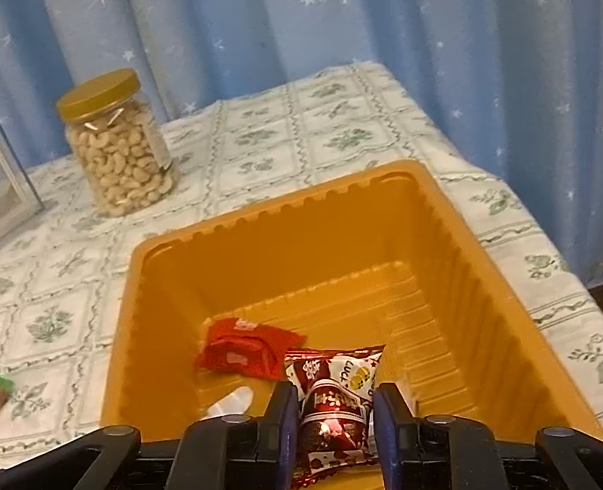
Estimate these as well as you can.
**If you measured from the camera, would the surface at <589, 177> or the surface at <415, 308> be closer?**
The surface at <415, 308>.

**is the surface at <381, 296> more distant from the lens than the surface at <445, 223>**
Yes.

**The surface at <591, 75> and the surface at <78, 359>: which is further from the camera?**
The surface at <591, 75>.

**From the viewpoint of this shot, is the surface at <440, 261> under 60 centimeters away?**
Yes.

**I need the actual distance from the surface at <78, 359> to the surface at <591, 75>, not the on-screen one. Measure in centimeters.**
Approximately 95.3 centimeters.

